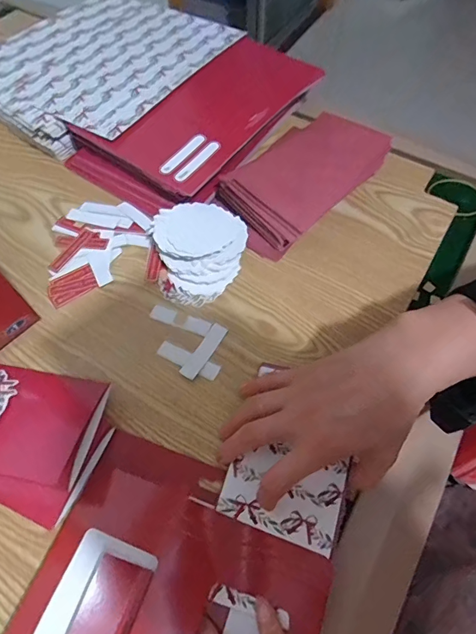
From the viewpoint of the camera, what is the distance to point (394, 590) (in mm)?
294

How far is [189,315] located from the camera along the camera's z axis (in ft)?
1.29

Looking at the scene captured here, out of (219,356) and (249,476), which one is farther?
(219,356)

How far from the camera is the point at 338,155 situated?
0.44 meters

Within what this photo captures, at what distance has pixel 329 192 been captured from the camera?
1.356 ft

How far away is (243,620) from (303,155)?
16.52 inches

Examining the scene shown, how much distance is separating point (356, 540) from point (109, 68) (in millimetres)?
545

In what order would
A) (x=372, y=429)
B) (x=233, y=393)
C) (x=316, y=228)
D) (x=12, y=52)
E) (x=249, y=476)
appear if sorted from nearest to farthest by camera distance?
1. (x=372, y=429)
2. (x=249, y=476)
3. (x=233, y=393)
4. (x=316, y=228)
5. (x=12, y=52)

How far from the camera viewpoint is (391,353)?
0.855 ft

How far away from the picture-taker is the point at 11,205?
45.3 centimetres

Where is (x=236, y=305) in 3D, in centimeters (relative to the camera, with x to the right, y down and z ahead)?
(-0.2, -1.1, 39.9)

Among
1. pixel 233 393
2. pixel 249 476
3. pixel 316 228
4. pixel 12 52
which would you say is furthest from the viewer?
pixel 12 52

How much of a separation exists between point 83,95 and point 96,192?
0.359 feet

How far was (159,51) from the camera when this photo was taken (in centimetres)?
50.0

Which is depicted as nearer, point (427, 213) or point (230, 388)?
point (230, 388)

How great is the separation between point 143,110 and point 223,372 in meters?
0.30

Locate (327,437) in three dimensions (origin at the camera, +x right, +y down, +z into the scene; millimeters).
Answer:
(59, 79, 271)

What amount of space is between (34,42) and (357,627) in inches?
26.81

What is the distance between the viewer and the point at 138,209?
454mm

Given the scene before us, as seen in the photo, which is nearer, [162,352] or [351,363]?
[351,363]

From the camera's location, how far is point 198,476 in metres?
0.33

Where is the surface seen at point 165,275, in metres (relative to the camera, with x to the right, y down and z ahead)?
(-0.072, -0.041, 0.412)

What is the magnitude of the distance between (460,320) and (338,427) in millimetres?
100
